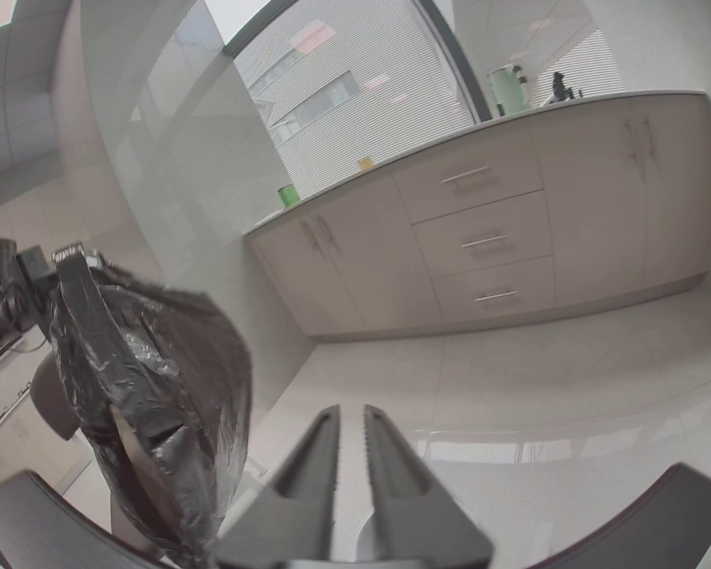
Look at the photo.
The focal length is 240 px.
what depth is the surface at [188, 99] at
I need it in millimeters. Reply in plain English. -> From the viewpoint of this photo, the surface at [188, 99] is 868 millimeters away.
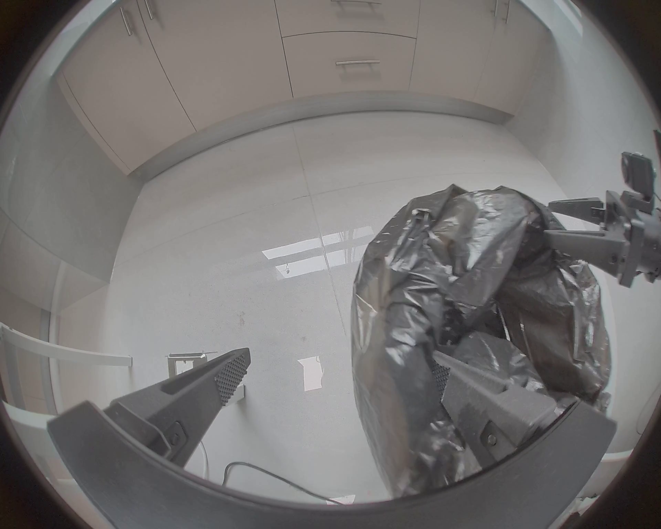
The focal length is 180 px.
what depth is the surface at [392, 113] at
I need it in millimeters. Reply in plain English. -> From the viewpoint of this photo, the surface at [392, 113] is 603 millimeters away.
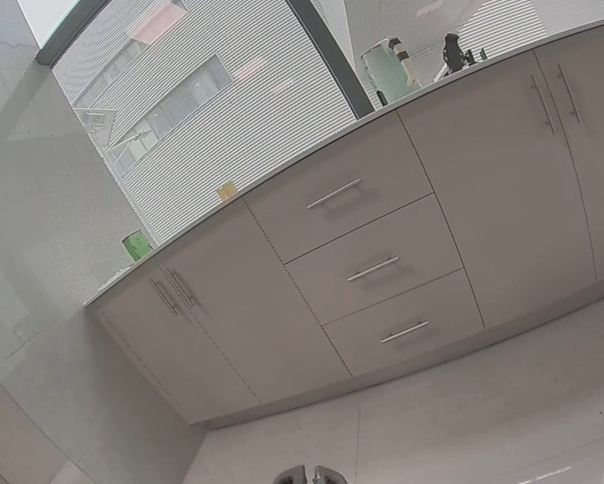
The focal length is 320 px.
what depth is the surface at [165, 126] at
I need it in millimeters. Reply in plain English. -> From the viewpoint of this photo, the surface at [165, 126] is 1443 millimeters away.
